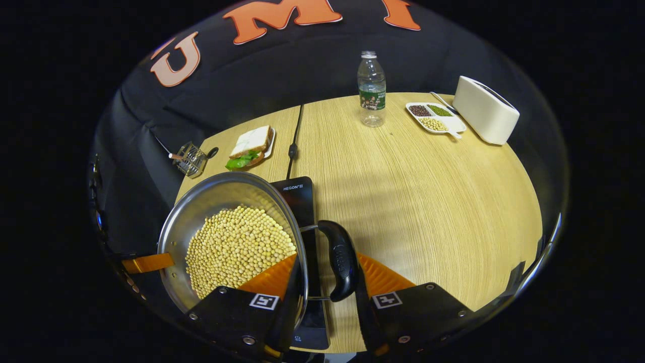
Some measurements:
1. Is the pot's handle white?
No, it's black.
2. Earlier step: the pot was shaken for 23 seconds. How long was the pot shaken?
23 seconds
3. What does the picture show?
A fisheye view from a gripper shows a metal pot of yellowish beans on a wooden table, with a sandwich, a plastic bottle, a divided tray and a white appliance-like box nearby.
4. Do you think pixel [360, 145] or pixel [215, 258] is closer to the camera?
pixel [215, 258]
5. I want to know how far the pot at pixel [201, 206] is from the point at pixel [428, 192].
343 millimetres
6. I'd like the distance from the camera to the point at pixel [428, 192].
195 millimetres
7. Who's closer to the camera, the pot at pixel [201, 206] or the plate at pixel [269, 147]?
the pot
